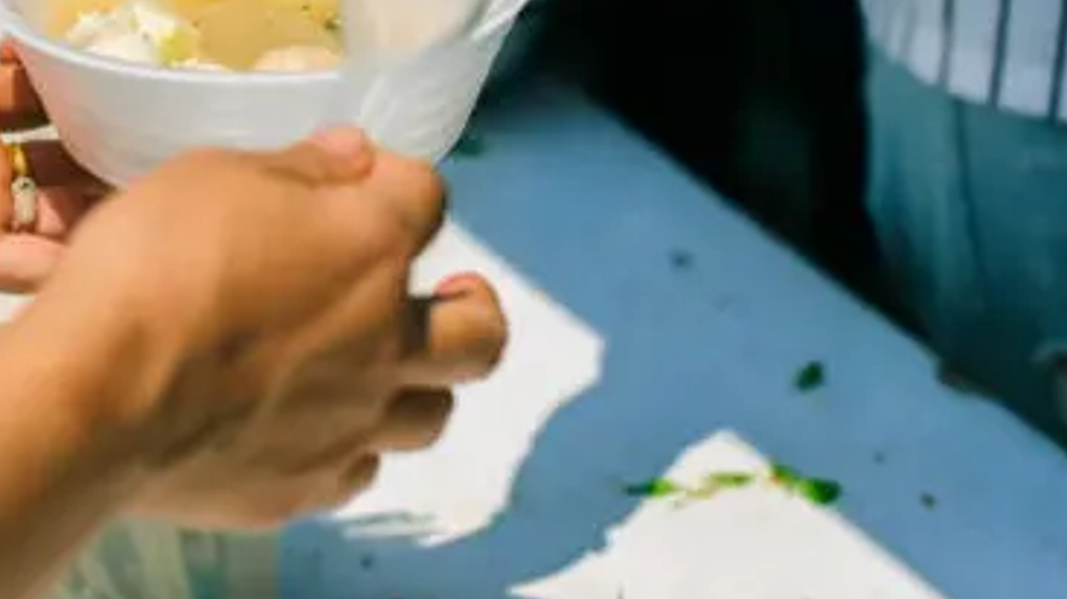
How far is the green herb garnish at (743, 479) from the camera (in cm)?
133.8
